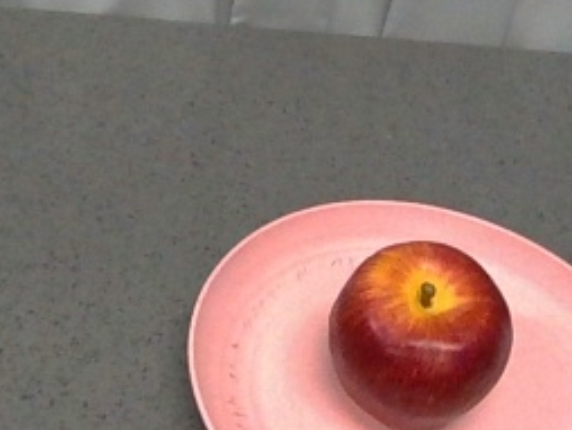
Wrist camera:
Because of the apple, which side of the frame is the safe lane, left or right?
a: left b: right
a
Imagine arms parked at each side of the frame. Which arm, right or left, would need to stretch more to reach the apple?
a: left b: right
a
